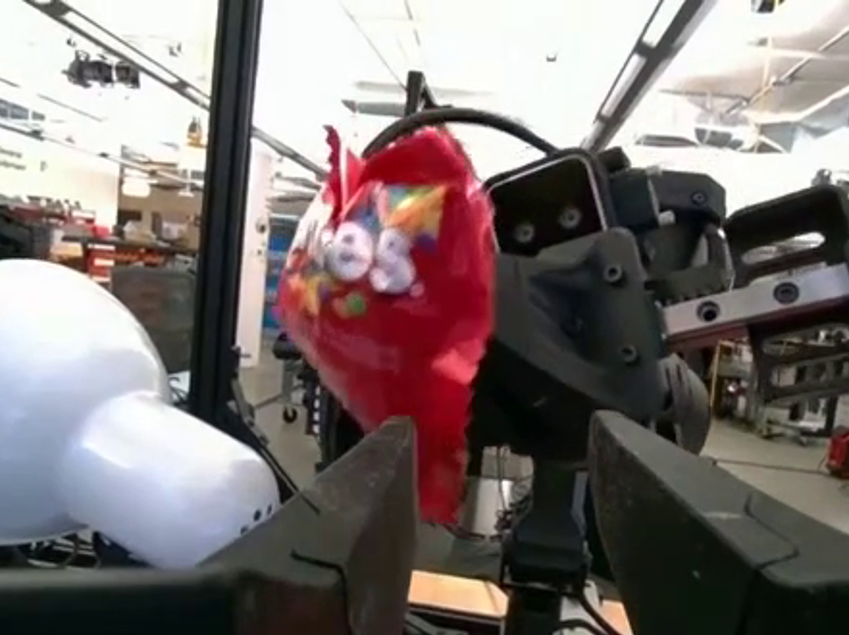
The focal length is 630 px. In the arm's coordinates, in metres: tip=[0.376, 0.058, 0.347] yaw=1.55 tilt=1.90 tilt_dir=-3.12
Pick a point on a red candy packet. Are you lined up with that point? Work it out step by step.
Red candy packet: pixel (387, 270)
Where the gripper would land if it went straight down: (500, 446)
Gap right in the picture ≈ -0.023 m
Gap up in the picture ≈ 0.002 m
Picture right, in the arm's axes = (cos(yaw), sin(yaw)) = (cos(1.55), sin(1.55)) = (0.021, 1.000)
Picture up, in the arm's axes = (-sin(yaw), cos(yaw)) = (-1.000, 0.021)
Move = gap right · picture right + gap up · picture up = -0.023 · (0.021, 1.000) + 0.002 · (-1.000, 0.021) = (-0.002, -0.023) m
Goal = tip + move = (0.376, 0.058) + (-0.002, -0.023) = (0.374, 0.035) m
Length of the move = √((-0.002)² + (-0.023)²) = 0.023 m
Lined up (within 0.02 m)? 0.023 ≥ 0.02, so no
